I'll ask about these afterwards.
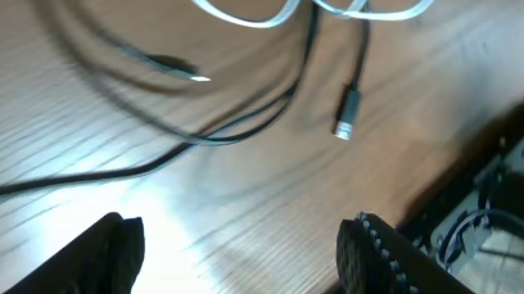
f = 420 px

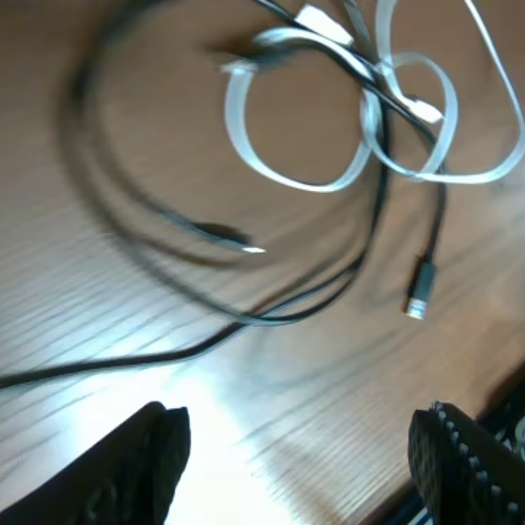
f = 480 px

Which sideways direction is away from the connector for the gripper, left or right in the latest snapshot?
Left.
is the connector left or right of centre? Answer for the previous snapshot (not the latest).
Right.
